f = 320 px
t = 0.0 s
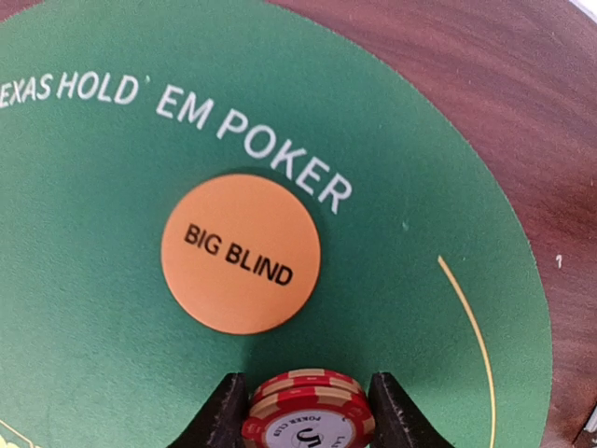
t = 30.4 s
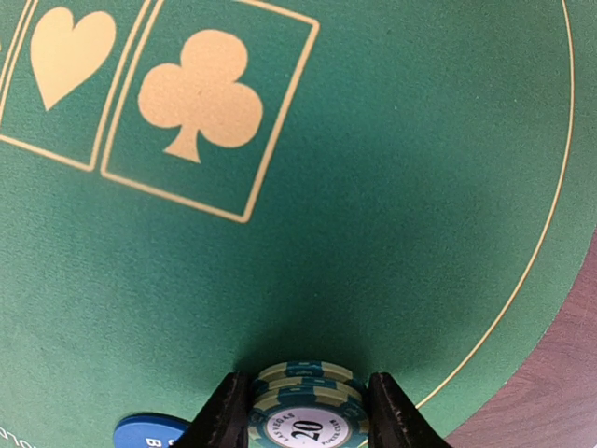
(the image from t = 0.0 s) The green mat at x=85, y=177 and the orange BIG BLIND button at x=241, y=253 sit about 6.3 centimetres from each other.
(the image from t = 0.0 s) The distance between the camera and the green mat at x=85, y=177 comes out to 9.2 centimetres.
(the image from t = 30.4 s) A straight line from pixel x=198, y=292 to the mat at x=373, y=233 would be 5.1 centimetres long.
